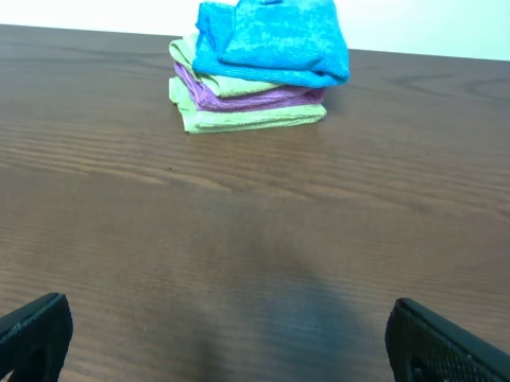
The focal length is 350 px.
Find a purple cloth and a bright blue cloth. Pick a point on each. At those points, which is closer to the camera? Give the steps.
Purple cloth: pixel (286, 96), depth ≈ 36.0 cm
Bright blue cloth: pixel (272, 41), depth ≈ 32.6 cm
Compare the depths: 32.6 < 36.0
Closer to the camera: bright blue cloth
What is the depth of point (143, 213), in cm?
29.5
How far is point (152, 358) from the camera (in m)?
0.21
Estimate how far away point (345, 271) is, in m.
0.26
